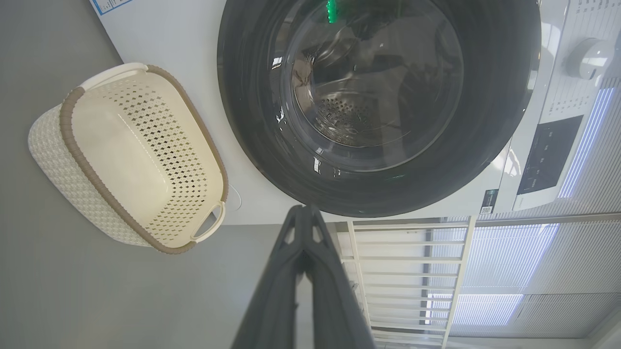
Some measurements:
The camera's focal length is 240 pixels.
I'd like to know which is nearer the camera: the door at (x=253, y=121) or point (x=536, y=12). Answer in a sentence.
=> The door at (x=253, y=121) and point (x=536, y=12) differ in depth, and the closer of them is point (x=536, y=12).
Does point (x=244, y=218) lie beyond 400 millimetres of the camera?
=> yes
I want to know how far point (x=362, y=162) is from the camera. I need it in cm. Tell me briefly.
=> The distance from the camera to point (x=362, y=162) is 45.4 centimetres.
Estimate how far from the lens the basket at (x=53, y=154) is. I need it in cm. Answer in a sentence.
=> In camera coordinates, the basket at (x=53, y=154) has a depth of 27.3 centimetres.
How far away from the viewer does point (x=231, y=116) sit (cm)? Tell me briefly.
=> The distance between the lens and point (x=231, y=116) is 40.4 centimetres.
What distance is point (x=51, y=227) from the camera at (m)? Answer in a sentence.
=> From the viewpoint of this photo, point (x=51, y=227) is 0.312 metres away.
